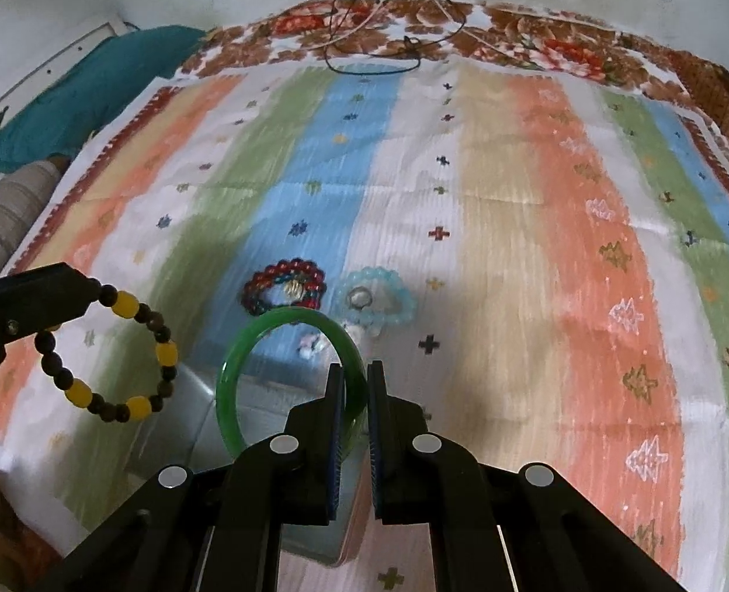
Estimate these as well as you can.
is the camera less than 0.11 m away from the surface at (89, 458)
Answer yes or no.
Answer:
No.
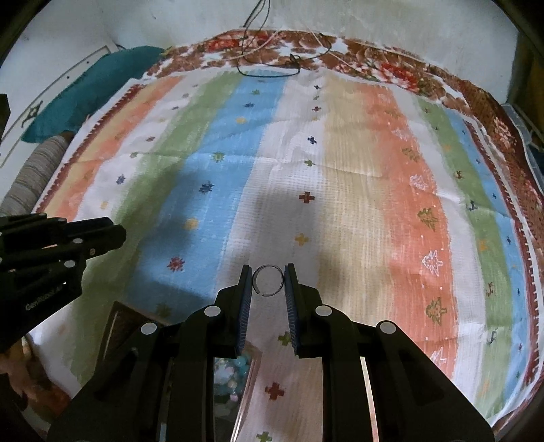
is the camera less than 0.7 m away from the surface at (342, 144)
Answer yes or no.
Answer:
Yes.
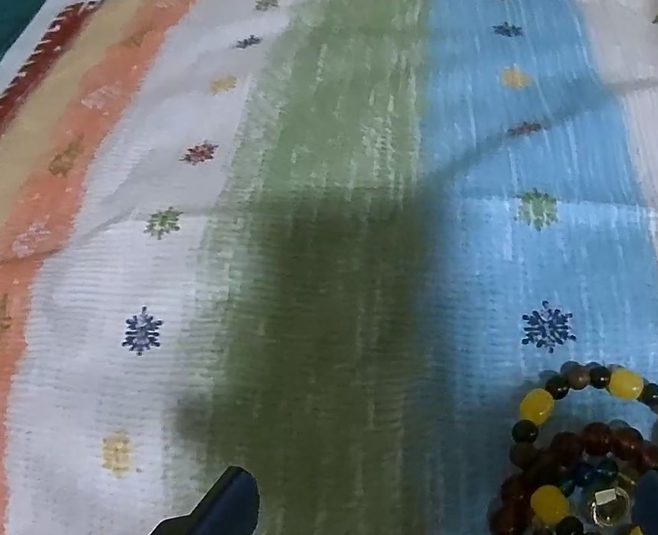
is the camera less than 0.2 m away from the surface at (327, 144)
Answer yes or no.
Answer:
No.
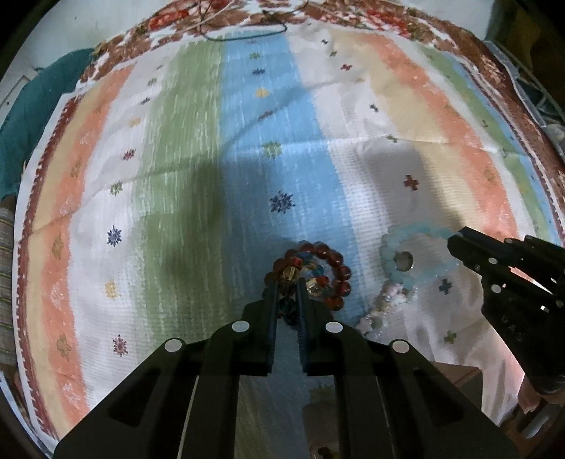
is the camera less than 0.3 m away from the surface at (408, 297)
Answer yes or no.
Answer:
Yes.
